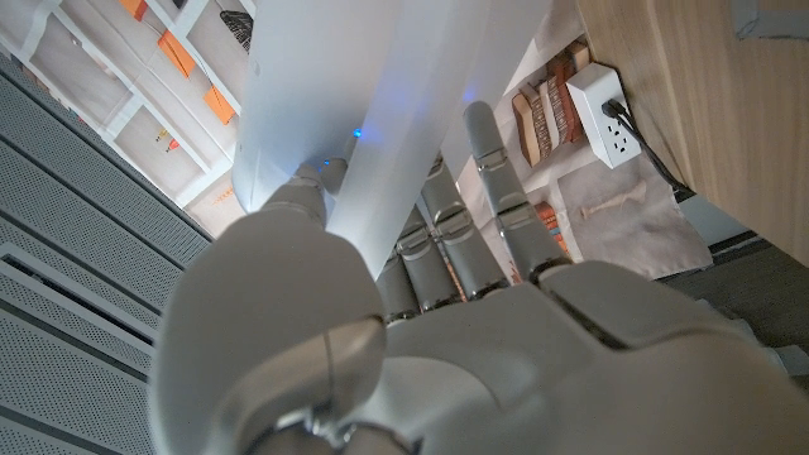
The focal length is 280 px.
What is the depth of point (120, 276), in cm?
108.3
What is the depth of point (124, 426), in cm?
93.0
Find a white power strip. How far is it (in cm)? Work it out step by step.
Location: (604, 116)
Edge pixels: (586, 67), (625, 161)
Size in pixels = √((625 - 586)² + (161 - 67)²) = 102 px
Actual size ≈ 15.0 cm
Distance from the camera = focal length · actual size / size in pixels = 280 · 15.0 / 102 = 41.2 cm
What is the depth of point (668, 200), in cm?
53.3
